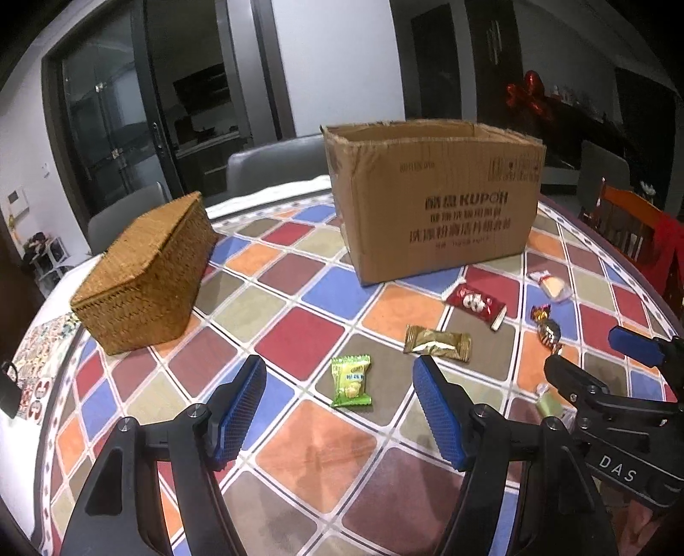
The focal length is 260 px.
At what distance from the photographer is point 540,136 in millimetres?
1773

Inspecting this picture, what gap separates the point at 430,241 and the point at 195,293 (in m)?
0.297

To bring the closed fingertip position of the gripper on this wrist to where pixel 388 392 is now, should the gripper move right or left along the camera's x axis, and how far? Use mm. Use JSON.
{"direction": "right", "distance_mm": 39}

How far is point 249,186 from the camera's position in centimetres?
61.3

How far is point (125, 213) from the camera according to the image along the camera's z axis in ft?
2.022

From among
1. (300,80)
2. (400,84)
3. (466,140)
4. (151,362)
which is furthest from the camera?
(400,84)

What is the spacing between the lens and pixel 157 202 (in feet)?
2.109

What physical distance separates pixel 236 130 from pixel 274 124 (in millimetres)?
2016

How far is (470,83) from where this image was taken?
1.683 m

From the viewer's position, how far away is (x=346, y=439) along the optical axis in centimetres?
16.6

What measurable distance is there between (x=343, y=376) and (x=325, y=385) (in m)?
0.020

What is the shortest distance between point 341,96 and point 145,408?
4.647ft

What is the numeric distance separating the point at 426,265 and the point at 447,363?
0.115 metres

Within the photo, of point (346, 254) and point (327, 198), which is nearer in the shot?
point (346, 254)

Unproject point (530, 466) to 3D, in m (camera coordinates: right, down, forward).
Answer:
(0.065, 0.059, 0.056)

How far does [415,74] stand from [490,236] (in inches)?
145.48

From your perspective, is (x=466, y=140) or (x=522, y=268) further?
(x=522, y=268)

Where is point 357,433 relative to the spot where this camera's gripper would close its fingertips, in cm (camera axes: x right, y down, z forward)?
(1.4, 6.7, 3.8)

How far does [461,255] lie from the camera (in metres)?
0.275

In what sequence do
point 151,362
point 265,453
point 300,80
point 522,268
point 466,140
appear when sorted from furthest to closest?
point 300,80 → point 522,268 → point 151,362 → point 466,140 → point 265,453

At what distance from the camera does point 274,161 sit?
0.609 m

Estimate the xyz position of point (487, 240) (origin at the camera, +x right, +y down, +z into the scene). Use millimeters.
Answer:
(170, -57, 264)

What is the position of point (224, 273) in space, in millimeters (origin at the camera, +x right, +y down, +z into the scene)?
(-162, -24, 347)

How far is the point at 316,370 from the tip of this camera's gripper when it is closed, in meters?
0.092

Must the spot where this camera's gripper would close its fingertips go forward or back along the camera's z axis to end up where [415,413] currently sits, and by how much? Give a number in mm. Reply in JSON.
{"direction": "forward", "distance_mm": 43}

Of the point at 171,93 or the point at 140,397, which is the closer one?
the point at 140,397

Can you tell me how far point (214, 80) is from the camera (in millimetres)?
2213
